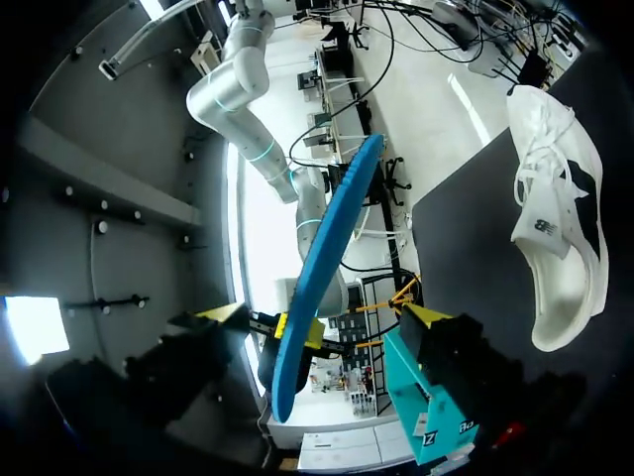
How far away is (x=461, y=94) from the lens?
95.5cm

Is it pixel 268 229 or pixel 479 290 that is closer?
pixel 479 290

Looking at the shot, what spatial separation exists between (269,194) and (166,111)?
8.179 ft

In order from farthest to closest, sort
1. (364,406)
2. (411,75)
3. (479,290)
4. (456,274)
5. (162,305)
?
1. (364,406)
2. (162,305)
3. (411,75)
4. (456,274)
5. (479,290)

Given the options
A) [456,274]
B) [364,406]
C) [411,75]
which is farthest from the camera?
[364,406]

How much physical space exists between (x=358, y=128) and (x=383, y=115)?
87.1cm

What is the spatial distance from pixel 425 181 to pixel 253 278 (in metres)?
2.846

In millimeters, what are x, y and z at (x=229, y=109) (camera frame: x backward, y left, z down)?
(-359, 198, -265)

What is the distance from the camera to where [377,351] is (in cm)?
279.9

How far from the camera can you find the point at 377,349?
9.304 feet

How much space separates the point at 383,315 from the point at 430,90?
10.228ft

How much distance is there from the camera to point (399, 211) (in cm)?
283.7

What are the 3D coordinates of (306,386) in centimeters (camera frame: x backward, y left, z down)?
(-293.5, 26.4, 267.5)

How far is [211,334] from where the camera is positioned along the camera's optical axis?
2.43 inches

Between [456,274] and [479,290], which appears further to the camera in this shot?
[456,274]

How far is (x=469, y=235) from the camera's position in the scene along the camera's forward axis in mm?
362

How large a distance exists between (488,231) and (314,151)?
134.15 inches

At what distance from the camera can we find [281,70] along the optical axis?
3.676 metres

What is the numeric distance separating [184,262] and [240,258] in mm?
964

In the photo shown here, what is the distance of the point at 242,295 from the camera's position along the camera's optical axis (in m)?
2.978

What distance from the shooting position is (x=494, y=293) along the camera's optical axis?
0.279 metres

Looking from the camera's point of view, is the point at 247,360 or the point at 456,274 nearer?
the point at 456,274

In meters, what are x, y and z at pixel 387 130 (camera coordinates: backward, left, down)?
(-2.591, -0.933, -1.452)
